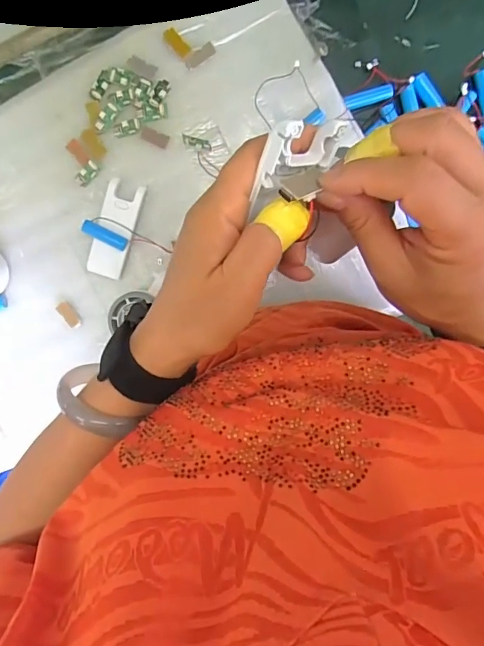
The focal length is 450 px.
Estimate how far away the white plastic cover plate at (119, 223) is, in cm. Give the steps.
Endpoints: (118, 178), (90, 272)
Physical span ~ 10.6 cm
Span in pixels = sqrt((118 - 90)**2 + (272 - 178)**2) = 98 px
Distance = focal length * physical span / span in pixels = 450 * 10.6 / 98 = 48.7 cm
